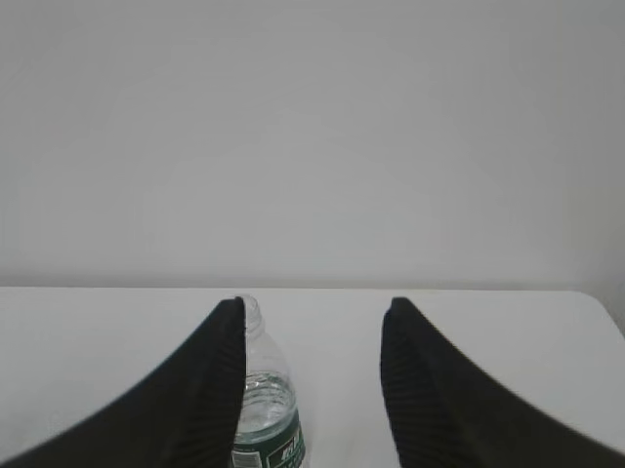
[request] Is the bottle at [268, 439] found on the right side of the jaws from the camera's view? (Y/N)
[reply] N.
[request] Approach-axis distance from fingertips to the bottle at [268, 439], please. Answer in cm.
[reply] 14.2
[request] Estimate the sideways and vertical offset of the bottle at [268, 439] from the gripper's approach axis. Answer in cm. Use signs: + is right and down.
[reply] (-2.7, 20.7)
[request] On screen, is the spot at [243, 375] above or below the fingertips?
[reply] Below.
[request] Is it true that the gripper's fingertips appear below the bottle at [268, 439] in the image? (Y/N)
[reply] N.
